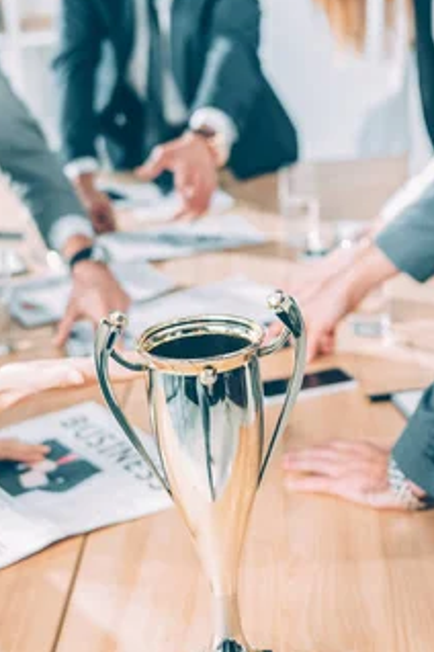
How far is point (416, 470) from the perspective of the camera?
109 centimetres

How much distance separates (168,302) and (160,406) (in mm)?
980

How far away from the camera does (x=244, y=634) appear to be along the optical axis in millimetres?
872

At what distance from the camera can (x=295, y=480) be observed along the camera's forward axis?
117 centimetres

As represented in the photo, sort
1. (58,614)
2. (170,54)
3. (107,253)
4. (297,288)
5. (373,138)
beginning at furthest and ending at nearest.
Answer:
(373,138) > (170,54) > (107,253) > (297,288) > (58,614)

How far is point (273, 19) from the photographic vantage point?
4555 millimetres

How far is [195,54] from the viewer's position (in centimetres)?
296

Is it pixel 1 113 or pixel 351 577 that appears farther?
pixel 1 113

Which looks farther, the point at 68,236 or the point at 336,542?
the point at 68,236

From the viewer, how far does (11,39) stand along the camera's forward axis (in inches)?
169

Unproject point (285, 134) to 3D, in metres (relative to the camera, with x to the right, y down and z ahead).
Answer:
(0.19, -0.53, 2.88)

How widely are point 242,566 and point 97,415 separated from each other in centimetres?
37

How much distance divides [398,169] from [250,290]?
27.0 inches

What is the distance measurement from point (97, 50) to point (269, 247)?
1247mm

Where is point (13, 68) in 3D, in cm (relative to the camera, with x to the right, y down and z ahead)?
(-88, -111, 442)

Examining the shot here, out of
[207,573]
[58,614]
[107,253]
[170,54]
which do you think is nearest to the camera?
[207,573]

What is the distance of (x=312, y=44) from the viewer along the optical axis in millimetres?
4603

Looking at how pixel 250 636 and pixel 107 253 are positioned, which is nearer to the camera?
pixel 250 636

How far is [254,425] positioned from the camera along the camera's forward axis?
77cm

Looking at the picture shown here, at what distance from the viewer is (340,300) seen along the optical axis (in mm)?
1518

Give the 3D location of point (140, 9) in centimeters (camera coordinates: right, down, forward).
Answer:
(-22, -91, 295)

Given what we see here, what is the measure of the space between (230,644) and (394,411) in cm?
58

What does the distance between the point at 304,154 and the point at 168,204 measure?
2.38 m
